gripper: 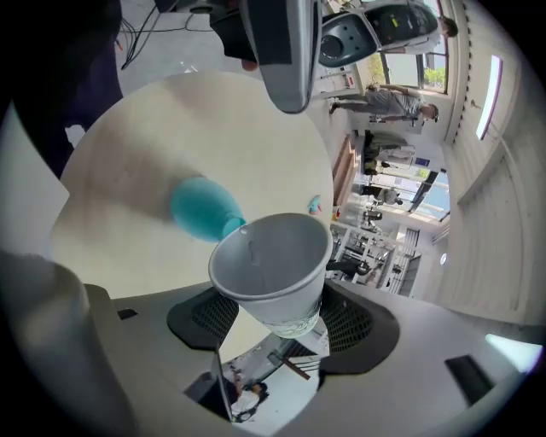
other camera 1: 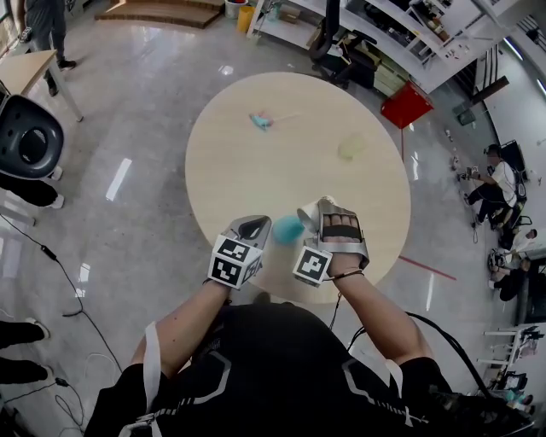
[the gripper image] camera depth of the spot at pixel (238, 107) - 204 millimetres
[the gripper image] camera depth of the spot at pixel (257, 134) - 259 millimetres
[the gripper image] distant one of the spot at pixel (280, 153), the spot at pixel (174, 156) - the spot at pixel (280, 153)
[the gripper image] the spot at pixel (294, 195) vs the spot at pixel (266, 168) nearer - the spot at pixel (266, 168)
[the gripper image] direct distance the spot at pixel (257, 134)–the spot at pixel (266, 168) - 83 millimetres
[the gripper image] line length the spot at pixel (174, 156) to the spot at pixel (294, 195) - 349 millimetres
